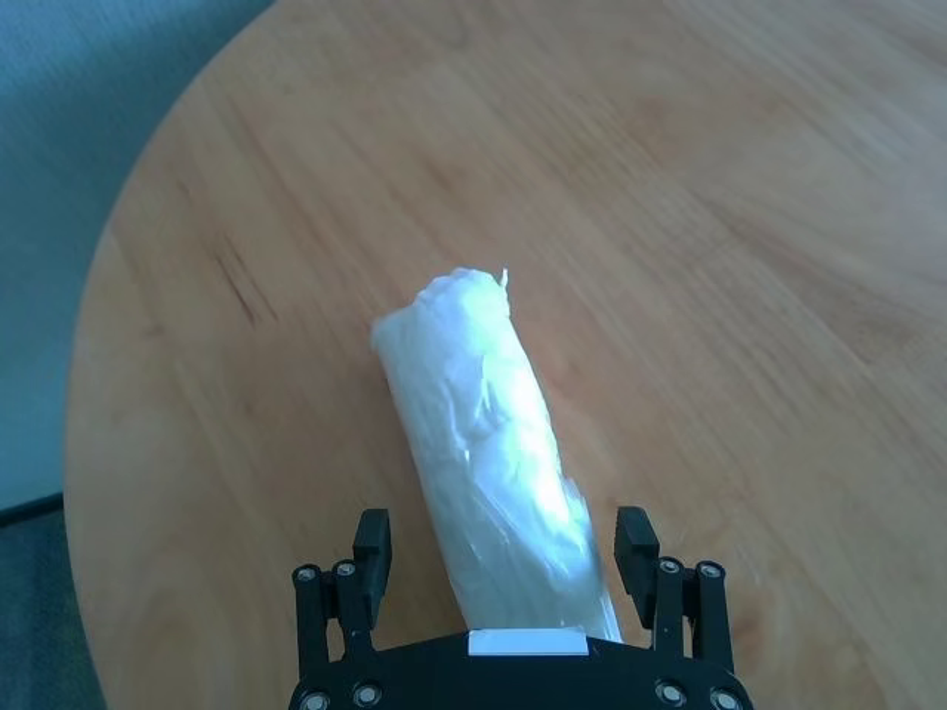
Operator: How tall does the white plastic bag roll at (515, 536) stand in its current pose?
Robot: 0.045 metres.
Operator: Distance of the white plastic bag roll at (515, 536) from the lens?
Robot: 0.159 metres.
